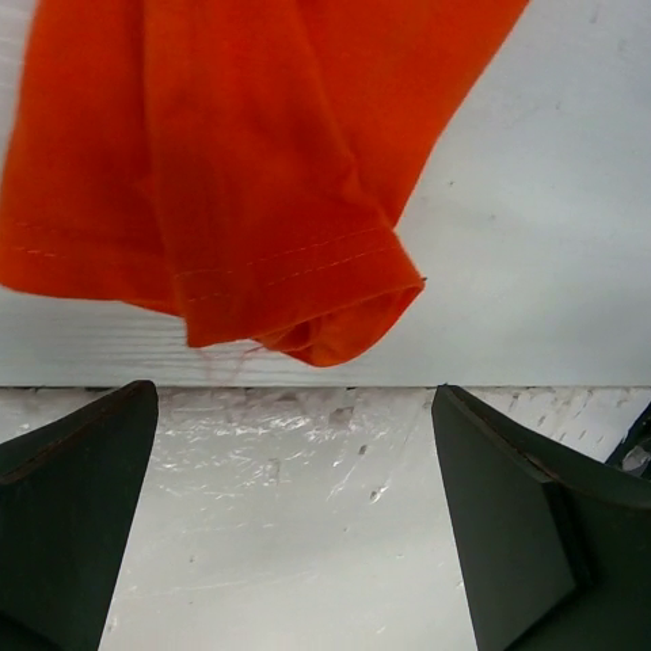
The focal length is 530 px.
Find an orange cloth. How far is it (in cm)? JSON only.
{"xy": [216, 159], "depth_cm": 12.5}
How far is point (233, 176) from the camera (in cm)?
12.7
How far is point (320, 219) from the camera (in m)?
0.133
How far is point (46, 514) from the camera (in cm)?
9.0
